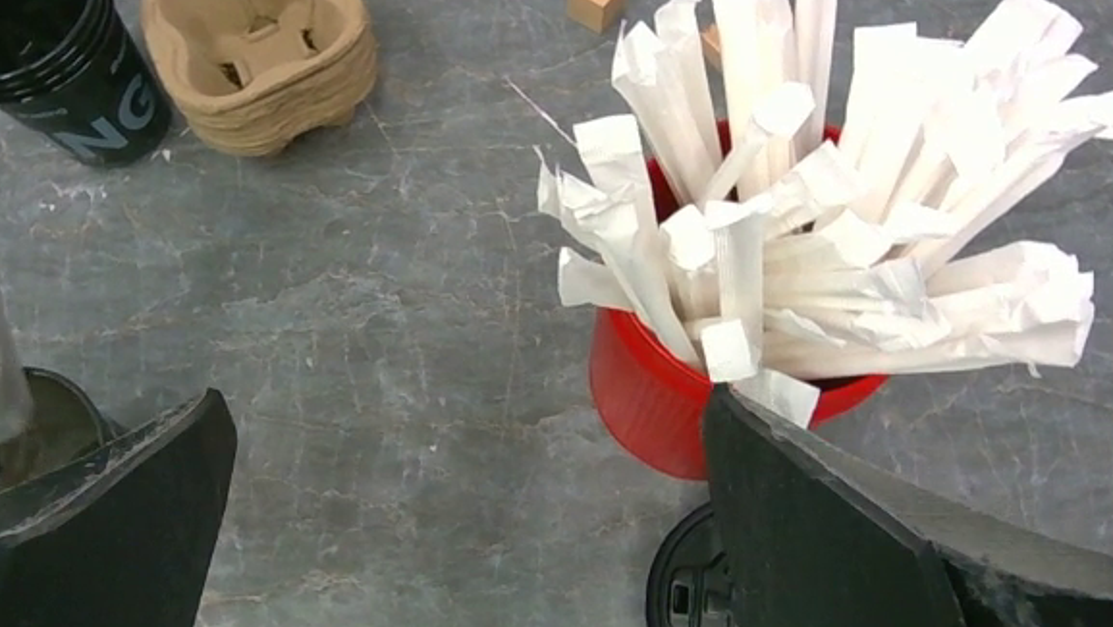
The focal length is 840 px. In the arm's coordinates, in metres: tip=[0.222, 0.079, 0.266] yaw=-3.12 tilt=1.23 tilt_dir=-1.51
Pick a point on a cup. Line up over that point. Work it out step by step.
Cup: pixel (20, 33)
Spot straight below the gripper: (526, 535)
Gap right in the image ≈ -0.263 m
Gap up in the image ≈ 0.258 m
Image right, in the arm's axes = (cos(yaw), sin(yaw)) = (cos(-3.12), sin(-3.12)) = (-1.000, -0.022)
Image up, in the arm's axes = (-sin(yaw), cos(yaw)) = (0.022, -1.000)
Move = gap right × image right + gap up × image up = -0.263 × (-1.000, -0.022) + 0.258 × (0.022, -1.000) = (0.269, -0.252) m
Goal = tip + move = (0.222, 0.079) + (0.269, -0.252) = (0.491, -0.173) m
Distance to move = √(0.269² + (-0.252)²) = 0.369 m
Lined up already (within 0.02 m)? 0.369 ≥ 0.02, so no
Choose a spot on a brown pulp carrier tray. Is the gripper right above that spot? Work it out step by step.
Brown pulp carrier tray: pixel (253, 20)
Spot straight below the gripper: (526, 535)
Gap right in the image ≈ -0.141 m
Gap up in the image ≈ 0.270 m
Image right, in the arm's axes = (cos(yaw), sin(yaw)) = (cos(-3.12), sin(-3.12)) = (-1.000, -0.022)
Image up, in the arm's axes = (-sin(yaw), cos(yaw)) = (0.022, -1.000)
Move = gap right × image right + gap up × image up = -0.141 × (-1.000, -0.022) + 0.270 × (0.022, -1.000) = (0.147, -0.267) m
Goal = tip + move = (0.222, 0.079) + (0.147, -0.267) = (0.369, -0.188) m
Distance to move = √(0.147² + (-0.267)²) = 0.305 m
Lined up (within 0.02 m)? 0.305 ≥ 0.02, so no
